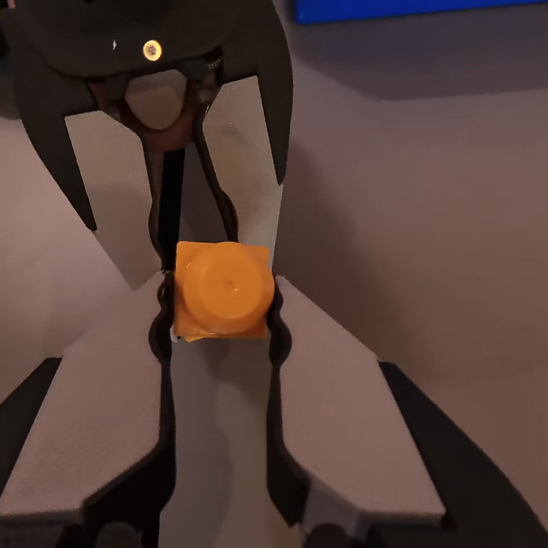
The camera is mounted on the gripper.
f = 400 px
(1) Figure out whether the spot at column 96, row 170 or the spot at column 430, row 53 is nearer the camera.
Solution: The closer one is the spot at column 96, row 170.
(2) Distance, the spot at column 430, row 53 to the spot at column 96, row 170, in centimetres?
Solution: That's roughly 23.4cm.
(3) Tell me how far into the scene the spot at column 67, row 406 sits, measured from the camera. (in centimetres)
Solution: The camera is 7.4cm from the spot at column 67, row 406.
